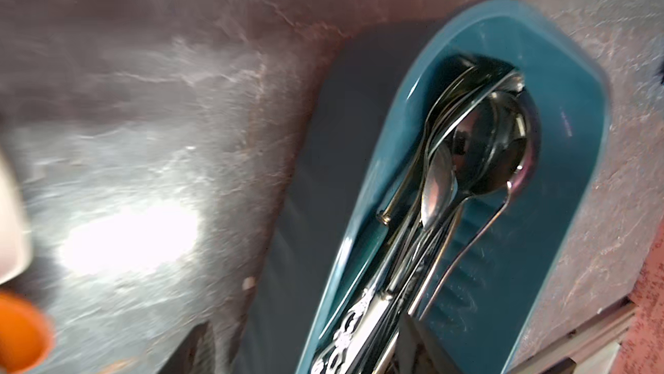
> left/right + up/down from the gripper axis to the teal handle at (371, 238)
right: 3.6 centimetres, down: 4.7 centimetres
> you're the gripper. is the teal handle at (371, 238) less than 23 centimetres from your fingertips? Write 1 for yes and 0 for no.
1
